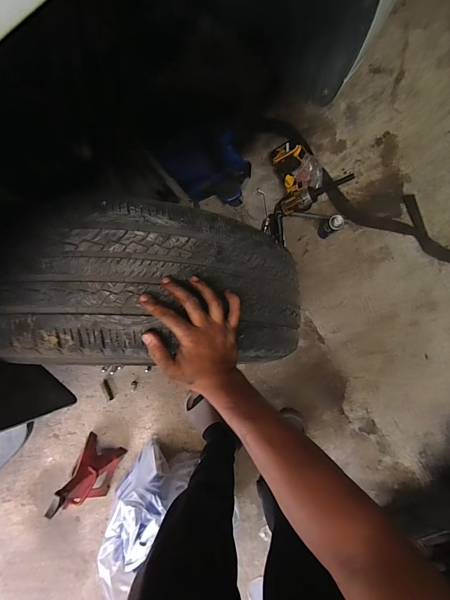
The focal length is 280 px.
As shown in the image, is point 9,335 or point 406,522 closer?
point 9,335

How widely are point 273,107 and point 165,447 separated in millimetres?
1352

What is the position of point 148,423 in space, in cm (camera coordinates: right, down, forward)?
(-29.4, 47.8, 109.5)

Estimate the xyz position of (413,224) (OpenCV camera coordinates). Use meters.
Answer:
(0.722, -0.288, 1.088)

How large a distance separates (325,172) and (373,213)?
9.82 inches

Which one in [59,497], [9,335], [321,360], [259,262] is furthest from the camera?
[321,360]

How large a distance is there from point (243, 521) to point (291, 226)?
3.795 feet

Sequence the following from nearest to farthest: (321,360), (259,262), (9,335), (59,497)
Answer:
(9,335)
(259,262)
(59,497)
(321,360)

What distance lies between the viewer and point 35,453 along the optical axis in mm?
1119

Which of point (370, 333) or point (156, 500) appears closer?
point (156, 500)

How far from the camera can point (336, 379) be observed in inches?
43.42

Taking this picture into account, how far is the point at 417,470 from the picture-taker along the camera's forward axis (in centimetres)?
106.1

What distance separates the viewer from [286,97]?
1.052 meters

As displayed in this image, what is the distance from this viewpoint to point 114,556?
84.6 cm

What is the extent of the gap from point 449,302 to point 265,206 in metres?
0.775

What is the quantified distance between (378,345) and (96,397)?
1116 millimetres

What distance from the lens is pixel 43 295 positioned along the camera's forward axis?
37.0cm

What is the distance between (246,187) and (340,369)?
79.5 centimetres

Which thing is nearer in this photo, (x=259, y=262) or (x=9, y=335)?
(x=9, y=335)

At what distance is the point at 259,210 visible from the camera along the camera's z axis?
112.1 centimetres

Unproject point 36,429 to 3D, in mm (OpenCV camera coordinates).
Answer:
(-733, 504, 1107)

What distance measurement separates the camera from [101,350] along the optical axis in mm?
375

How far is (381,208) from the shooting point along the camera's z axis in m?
1.102
